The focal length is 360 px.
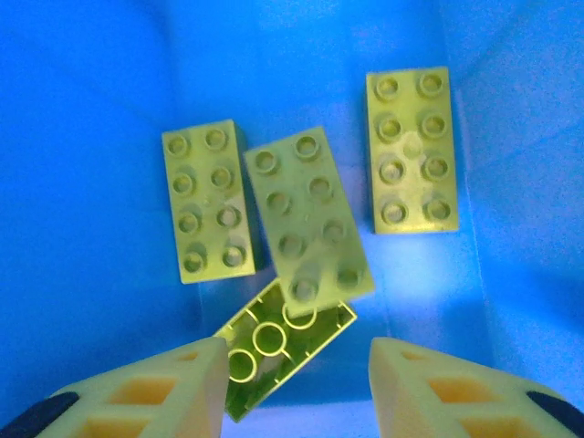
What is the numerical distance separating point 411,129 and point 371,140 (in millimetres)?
15

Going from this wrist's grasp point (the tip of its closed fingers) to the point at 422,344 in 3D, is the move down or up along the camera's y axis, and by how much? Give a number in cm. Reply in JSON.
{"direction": "down", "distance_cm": 1.8}

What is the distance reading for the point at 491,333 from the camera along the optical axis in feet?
0.48

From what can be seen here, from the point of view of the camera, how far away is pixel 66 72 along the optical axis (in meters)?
0.10

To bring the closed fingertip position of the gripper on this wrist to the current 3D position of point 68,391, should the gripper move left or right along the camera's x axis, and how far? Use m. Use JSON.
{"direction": "left", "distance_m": 0.042}

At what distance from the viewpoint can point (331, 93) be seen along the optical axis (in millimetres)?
161

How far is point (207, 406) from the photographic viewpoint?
7.4 cm

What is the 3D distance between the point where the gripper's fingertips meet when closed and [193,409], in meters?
0.03

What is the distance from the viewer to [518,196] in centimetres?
11.6

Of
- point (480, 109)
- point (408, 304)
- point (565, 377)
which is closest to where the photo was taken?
point (565, 377)

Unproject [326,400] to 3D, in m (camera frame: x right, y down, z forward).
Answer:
(0.015, 0.079, 0.158)

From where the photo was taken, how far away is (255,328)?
0.14 metres

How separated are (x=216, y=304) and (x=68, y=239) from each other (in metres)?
0.08

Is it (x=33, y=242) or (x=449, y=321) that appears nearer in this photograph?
(x=33, y=242)

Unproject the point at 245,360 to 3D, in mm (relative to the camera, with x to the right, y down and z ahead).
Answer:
(-19, 54, 139)

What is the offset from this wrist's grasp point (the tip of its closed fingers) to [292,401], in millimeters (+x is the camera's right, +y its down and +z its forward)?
(-2, 46, 67)

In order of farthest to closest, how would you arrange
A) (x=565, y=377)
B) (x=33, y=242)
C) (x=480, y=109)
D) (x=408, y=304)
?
1. (x=408, y=304)
2. (x=480, y=109)
3. (x=565, y=377)
4. (x=33, y=242)

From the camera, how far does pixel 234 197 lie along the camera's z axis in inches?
5.59

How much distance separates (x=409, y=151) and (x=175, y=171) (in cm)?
9.2

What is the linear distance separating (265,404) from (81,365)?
0.10m

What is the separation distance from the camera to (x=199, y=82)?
16.7 cm

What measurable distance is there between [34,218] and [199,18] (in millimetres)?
130

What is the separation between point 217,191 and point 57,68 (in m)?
0.07

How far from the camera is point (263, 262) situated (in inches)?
6.20

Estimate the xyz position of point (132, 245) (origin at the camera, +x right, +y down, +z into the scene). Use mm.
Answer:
(-53, 7, 117)

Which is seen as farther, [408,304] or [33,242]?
[408,304]

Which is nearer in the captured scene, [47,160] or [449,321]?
[47,160]
